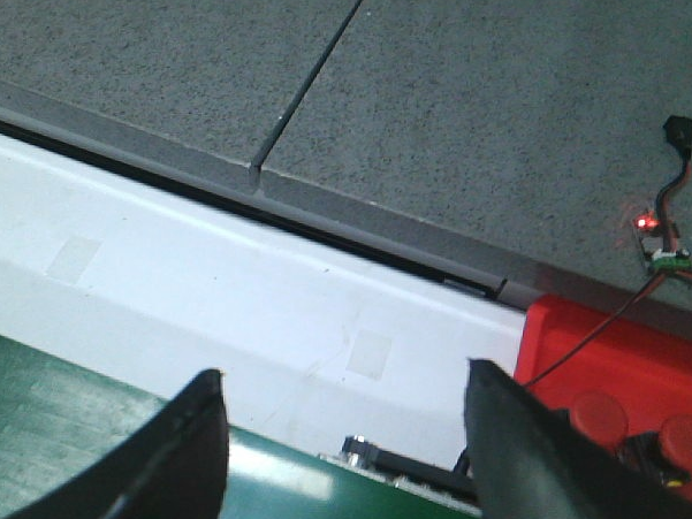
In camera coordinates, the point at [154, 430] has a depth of 0.087 m.
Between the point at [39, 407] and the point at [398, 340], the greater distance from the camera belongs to the point at [398, 340].
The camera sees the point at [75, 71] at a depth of 0.500 m.
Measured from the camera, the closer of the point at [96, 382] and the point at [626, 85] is the point at [96, 382].
